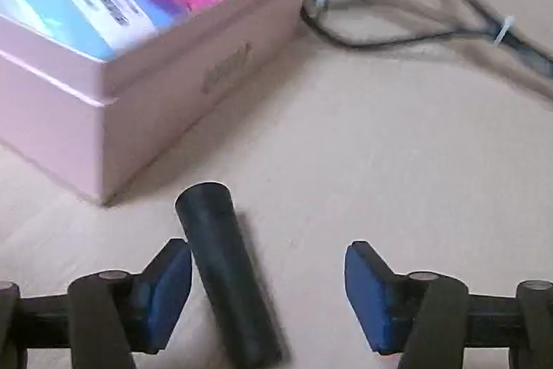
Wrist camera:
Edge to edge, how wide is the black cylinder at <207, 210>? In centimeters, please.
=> 1.9 centimeters.
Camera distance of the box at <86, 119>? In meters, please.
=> 0.186 meters.
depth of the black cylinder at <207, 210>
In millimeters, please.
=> 191 millimeters.
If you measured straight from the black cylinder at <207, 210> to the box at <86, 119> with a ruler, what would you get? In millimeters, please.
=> 57 millimeters.
